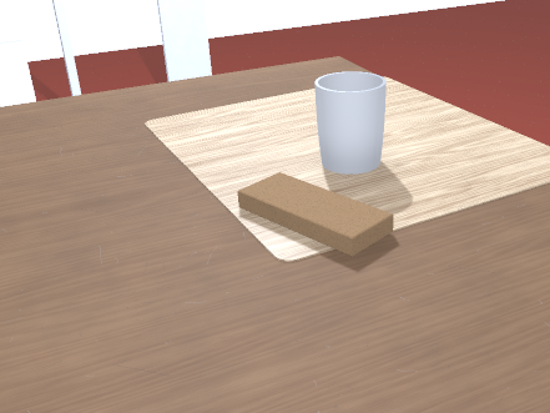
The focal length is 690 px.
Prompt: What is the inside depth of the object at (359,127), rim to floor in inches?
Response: 2.9 in

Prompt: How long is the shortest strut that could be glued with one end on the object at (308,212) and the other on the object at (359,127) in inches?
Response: 2.0 in

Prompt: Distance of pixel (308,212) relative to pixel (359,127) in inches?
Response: 4.4 in

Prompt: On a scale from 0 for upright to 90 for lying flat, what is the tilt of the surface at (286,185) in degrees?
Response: 90°

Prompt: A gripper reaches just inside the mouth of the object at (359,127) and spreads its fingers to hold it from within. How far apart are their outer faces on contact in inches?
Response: 2.2 in

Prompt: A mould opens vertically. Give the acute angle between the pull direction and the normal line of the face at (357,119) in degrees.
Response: 88°

